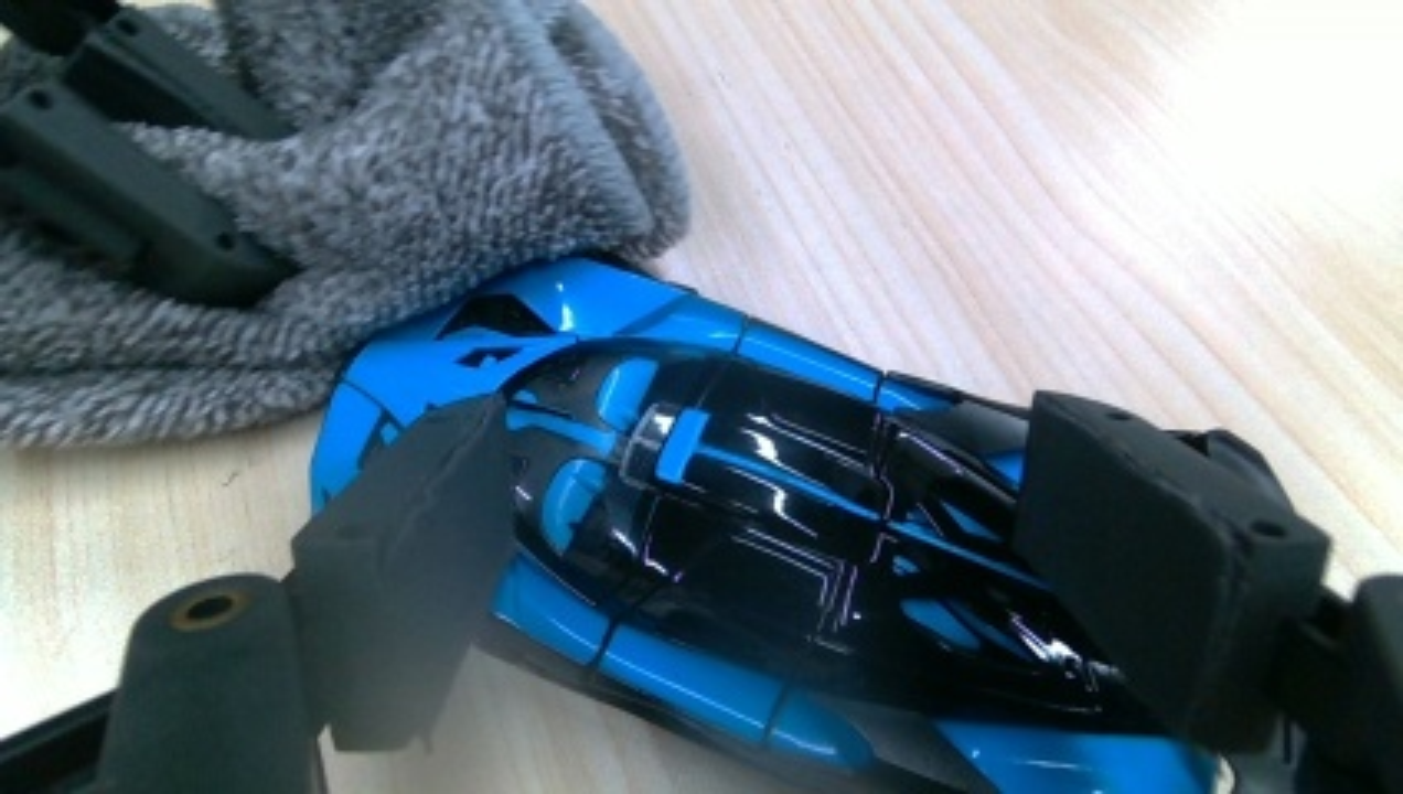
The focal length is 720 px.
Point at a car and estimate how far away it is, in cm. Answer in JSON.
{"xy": [766, 583], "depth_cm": 8.7}
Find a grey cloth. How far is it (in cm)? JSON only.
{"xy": [481, 157], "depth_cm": 11.6}
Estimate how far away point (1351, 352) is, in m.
0.159
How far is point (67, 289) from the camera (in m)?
0.115
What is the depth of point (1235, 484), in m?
0.067
